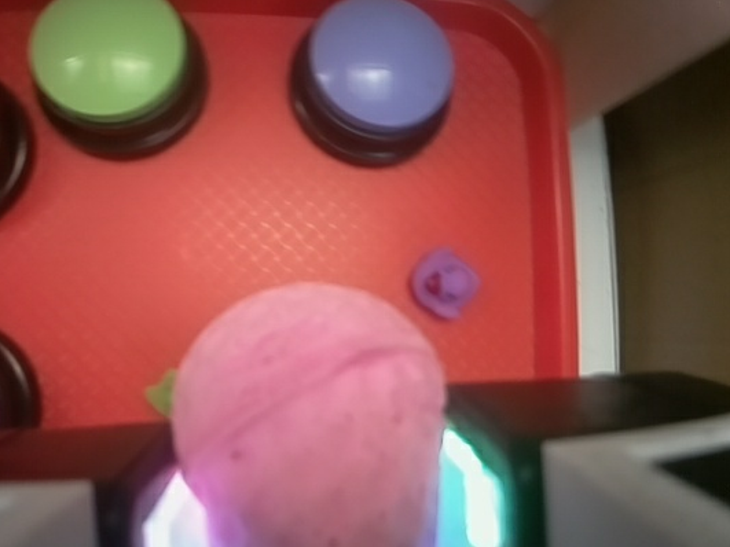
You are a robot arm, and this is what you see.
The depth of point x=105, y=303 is 213 millimeters.
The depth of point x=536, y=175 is 273 millimeters.
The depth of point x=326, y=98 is 219 millimeters.
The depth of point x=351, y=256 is 247 millimeters.
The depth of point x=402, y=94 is 223 millimeters.
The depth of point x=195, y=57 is 215 millimeters.
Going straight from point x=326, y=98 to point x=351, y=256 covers 81 millimeters.
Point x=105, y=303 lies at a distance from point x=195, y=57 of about 130 millimeters.
